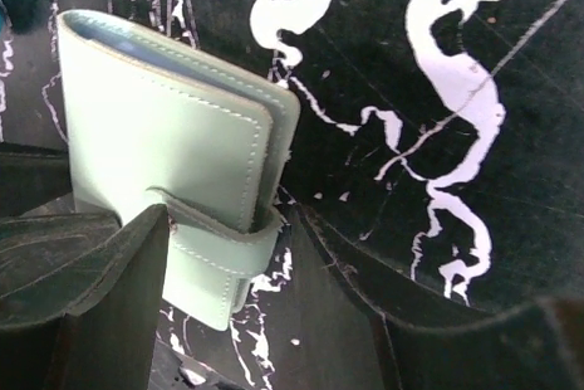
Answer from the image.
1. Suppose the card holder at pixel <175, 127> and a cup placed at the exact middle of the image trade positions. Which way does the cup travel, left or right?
left
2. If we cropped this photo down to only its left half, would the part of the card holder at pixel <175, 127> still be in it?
yes
